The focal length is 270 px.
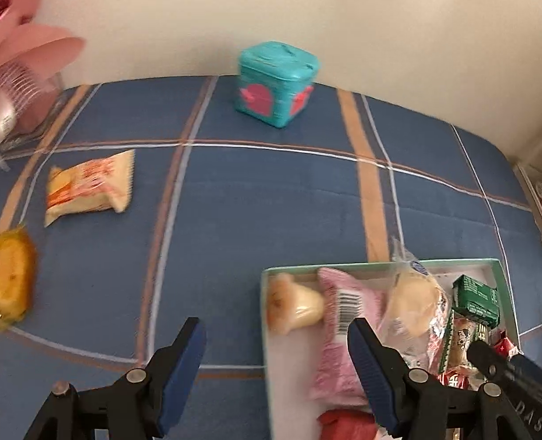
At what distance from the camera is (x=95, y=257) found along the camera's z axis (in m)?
0.21

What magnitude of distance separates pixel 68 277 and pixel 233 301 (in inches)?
6.27

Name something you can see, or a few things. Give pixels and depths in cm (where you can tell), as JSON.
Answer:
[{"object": "green-rimmed white tray", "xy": [270, 347]}, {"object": "orange pack", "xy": [90, 186], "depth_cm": 21.0}, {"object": "steamed cake", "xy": [411, 299], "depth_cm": 18.0}, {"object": "teal toy box", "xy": [276, 77], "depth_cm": 26.0}, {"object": "yellow cake", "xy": [10, 281]}, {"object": "pink pack", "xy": [343, 330]}]

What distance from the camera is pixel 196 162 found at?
0.27 m

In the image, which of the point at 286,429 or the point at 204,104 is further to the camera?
the point at 204,104

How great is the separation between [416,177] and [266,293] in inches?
9.90

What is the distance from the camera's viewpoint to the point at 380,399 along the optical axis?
66mm

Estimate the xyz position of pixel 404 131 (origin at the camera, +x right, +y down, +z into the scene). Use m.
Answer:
(0.202, -0.140, 0.366)

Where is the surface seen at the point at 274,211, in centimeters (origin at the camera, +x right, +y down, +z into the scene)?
(0.4, -0.8, 25.7)

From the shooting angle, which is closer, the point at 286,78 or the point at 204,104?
the point at 286,78

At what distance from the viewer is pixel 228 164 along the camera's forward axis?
0.28 meters

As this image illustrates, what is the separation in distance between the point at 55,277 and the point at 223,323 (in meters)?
0.17

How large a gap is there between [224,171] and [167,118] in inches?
4.71

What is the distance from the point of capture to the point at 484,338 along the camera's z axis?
0.608 ft

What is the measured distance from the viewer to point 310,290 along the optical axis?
19.9 centimetres

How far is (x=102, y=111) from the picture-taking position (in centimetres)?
31.0

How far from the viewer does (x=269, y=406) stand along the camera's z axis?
16.4 centimetres

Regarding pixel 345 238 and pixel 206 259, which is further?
pixel 345 238
